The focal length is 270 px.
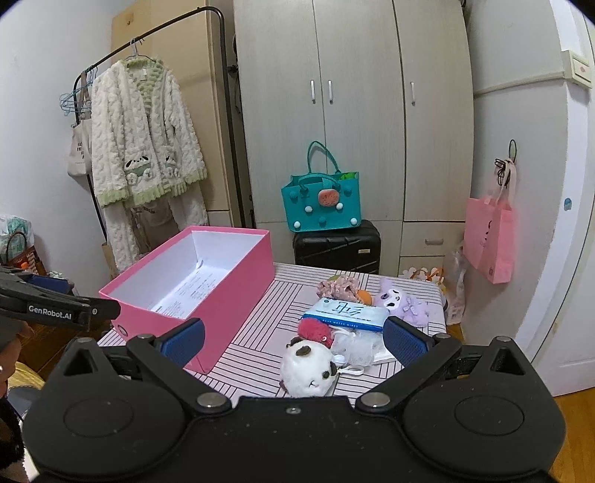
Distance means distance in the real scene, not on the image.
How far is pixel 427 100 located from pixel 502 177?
1.538 ft

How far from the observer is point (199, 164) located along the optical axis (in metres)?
1.203

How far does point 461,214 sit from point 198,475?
1.417m

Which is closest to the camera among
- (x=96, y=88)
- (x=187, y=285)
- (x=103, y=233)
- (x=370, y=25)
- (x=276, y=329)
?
(x=276, y=329)

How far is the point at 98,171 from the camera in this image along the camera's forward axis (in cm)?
81.0

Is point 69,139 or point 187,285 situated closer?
point 187,285

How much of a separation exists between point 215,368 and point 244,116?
1.055 m

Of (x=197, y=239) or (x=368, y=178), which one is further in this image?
(x=368, y=178)

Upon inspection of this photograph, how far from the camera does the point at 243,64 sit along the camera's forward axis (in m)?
0.975

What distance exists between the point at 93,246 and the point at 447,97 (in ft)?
6.631

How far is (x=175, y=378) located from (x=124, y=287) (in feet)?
1.539

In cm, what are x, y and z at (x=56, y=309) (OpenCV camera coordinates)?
(-16.5, 3.6, 14.0)

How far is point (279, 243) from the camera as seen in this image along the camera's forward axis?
1355mm

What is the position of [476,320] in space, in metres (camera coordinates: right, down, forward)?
(0.820, 0.277, 1.014)

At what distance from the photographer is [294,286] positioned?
1.844ft

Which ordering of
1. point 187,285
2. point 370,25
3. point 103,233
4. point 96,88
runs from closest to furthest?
point 187,285 < point 96,88 < point 370,25 < point 103,233

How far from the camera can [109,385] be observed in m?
0.053

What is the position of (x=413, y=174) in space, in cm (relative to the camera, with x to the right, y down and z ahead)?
(53.7, -37.2, 111.1)

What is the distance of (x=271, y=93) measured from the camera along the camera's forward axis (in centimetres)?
102.9

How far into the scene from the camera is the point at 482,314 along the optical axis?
964mm

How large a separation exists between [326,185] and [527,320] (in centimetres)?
87.3

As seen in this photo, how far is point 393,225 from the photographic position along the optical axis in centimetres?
123.8
